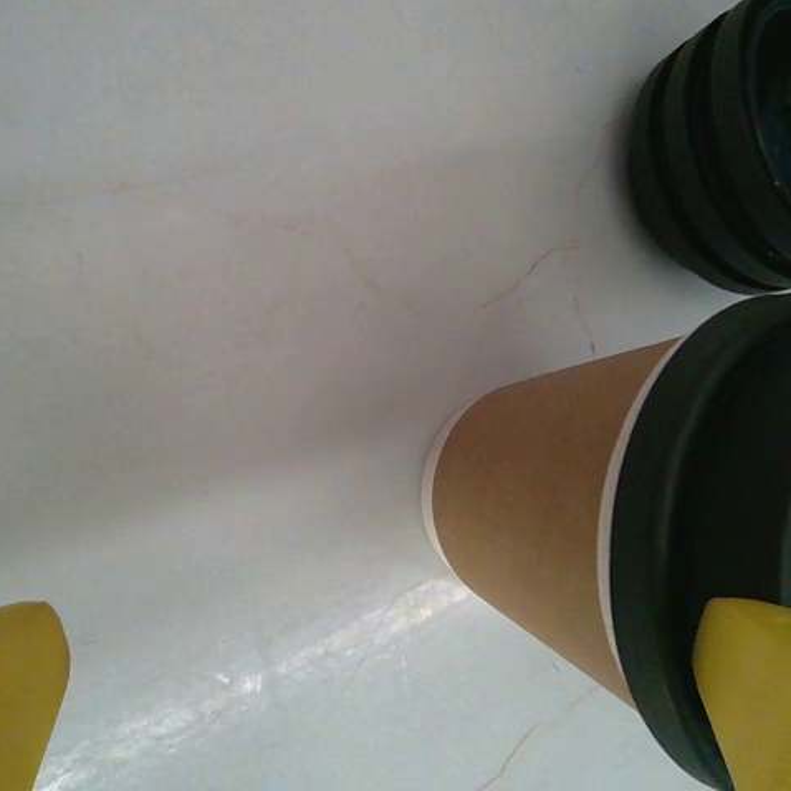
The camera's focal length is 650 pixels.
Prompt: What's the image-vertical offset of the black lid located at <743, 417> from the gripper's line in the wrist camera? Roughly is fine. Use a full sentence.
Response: Relative to where the jaws point in the wrist view, the black lid located at <743, 417> is 3 cm up.

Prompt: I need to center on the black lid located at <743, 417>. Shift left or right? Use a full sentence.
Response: Relative to my fingers, the black lid located at <743, 417> is on my right.

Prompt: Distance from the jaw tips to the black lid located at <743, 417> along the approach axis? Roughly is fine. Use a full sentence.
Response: Along the tool axis, the black lid located at <743, 417> sits beyond the tool tip by 2 cm.

